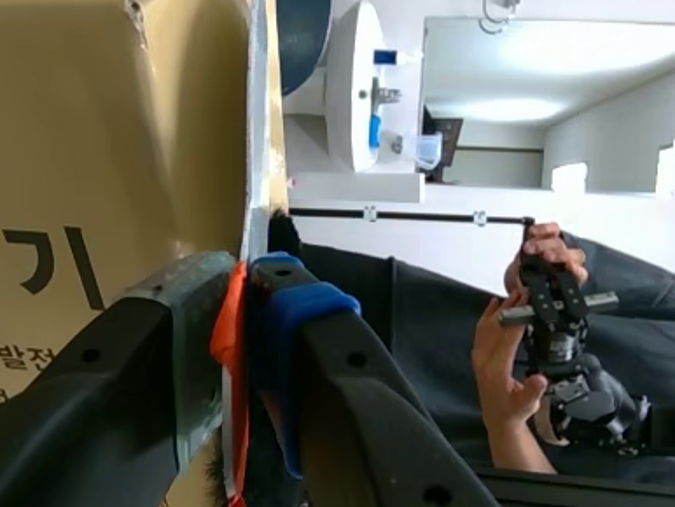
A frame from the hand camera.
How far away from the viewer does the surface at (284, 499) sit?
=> About 7.1 in from the camera.
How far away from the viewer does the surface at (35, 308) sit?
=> About 5.2 in from the camera.
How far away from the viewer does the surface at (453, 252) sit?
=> About 95.4 in from the camera.
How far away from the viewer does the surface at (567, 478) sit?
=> About 31.4 in from the camera.
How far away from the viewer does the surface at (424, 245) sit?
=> About 95.7 in from the camera.
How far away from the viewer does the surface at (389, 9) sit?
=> About 99.0 in from the camera.
